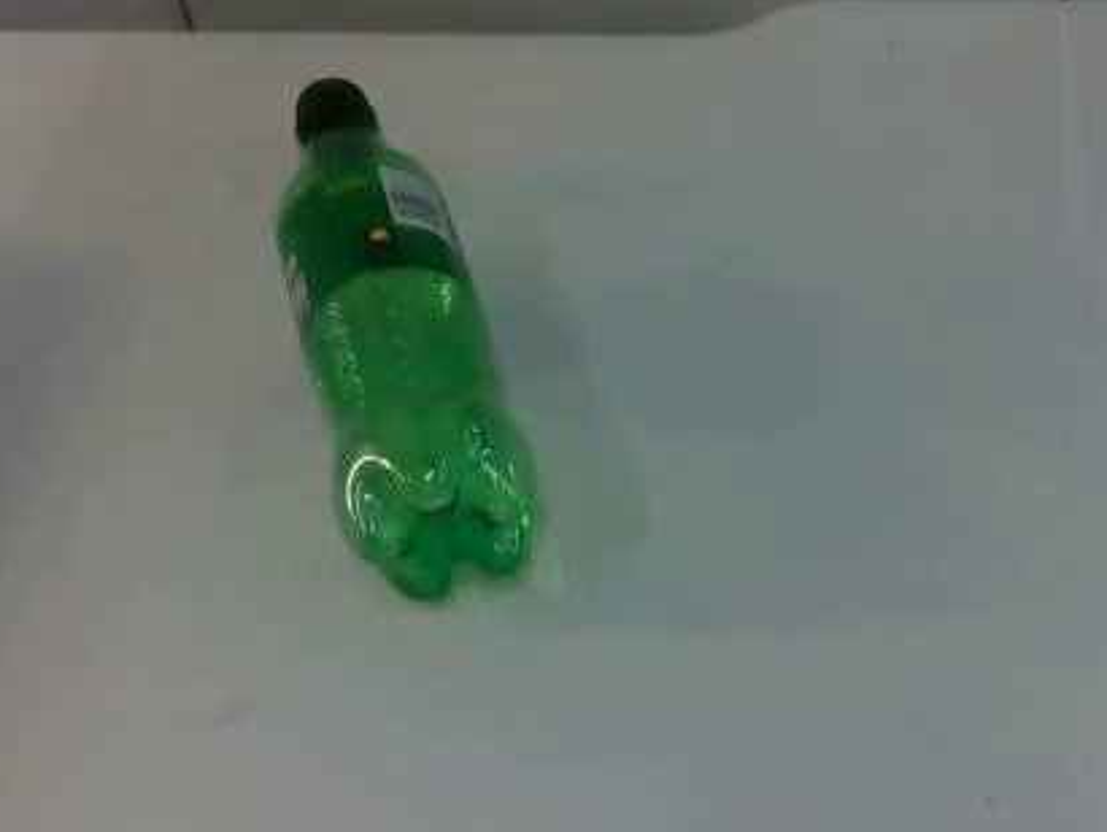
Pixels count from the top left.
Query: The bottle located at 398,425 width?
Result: It's about 2.2 inches across.
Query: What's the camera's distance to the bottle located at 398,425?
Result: The depth is 19.2 inches.
